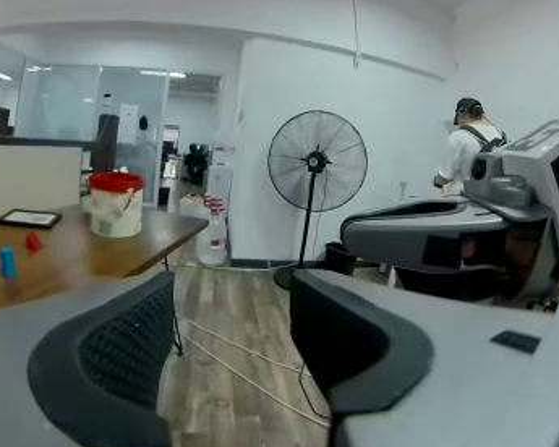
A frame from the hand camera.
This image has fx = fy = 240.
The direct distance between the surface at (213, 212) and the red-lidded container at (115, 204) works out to 1.58m.
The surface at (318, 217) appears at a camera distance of 2.31m.
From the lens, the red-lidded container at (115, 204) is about 0.66m away.
